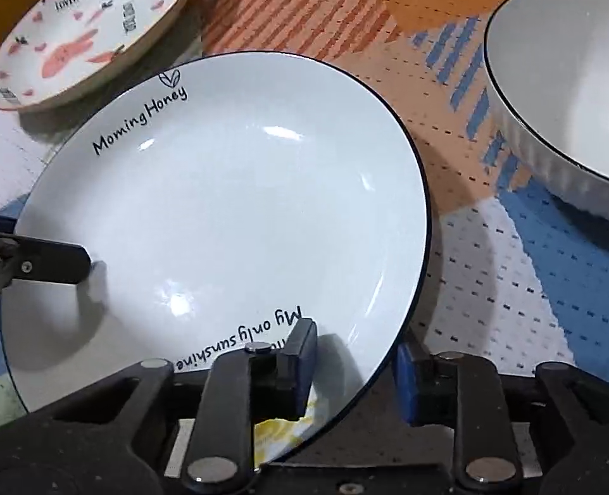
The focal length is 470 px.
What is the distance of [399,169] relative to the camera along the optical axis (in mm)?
165

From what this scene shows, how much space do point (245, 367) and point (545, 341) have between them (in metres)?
0.122

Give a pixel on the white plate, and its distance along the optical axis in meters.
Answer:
(230, 225), 0.201 meters

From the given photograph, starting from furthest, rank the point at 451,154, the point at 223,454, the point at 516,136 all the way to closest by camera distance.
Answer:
the point at 451,154 → the point at 516,136 → the point at 223,454

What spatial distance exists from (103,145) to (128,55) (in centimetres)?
7.9

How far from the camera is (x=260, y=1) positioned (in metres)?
0.302

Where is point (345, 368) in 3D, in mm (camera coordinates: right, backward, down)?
(12, -145, 38)

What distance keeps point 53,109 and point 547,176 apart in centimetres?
32.4

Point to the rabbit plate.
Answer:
(94, 30)

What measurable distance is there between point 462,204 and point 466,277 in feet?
0.112

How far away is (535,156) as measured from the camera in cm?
14.6

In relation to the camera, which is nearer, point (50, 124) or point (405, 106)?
point (405, 106)

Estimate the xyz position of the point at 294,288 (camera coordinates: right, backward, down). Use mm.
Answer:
(-4, -178, 16)

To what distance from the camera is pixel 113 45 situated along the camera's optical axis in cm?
31.3

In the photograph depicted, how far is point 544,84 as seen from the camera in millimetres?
190

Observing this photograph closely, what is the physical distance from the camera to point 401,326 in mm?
137

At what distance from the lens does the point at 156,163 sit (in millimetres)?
217

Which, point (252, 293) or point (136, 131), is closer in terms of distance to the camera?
point (252, 293)

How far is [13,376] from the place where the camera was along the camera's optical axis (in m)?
0.158
